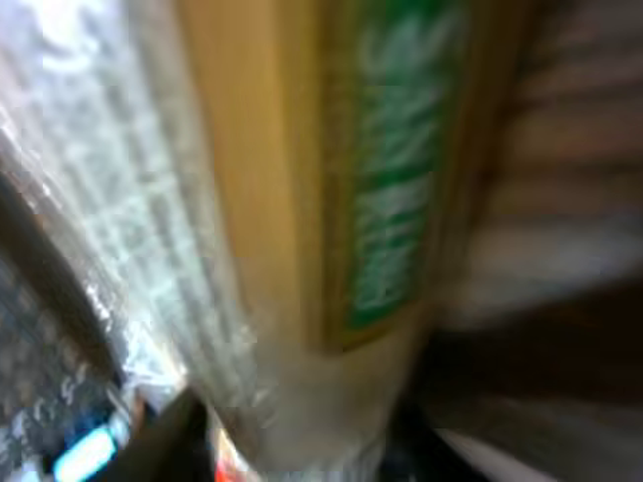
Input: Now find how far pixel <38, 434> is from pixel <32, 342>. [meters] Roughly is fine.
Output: 0.10 m.
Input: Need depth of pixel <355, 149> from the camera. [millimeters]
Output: 59 mm.
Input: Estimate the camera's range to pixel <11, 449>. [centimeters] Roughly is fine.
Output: 42 cm.
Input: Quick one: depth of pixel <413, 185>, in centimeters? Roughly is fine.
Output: 6 cm.
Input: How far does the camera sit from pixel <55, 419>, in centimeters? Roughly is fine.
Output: 45 cm.
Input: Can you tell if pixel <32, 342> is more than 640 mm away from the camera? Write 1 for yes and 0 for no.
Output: 0
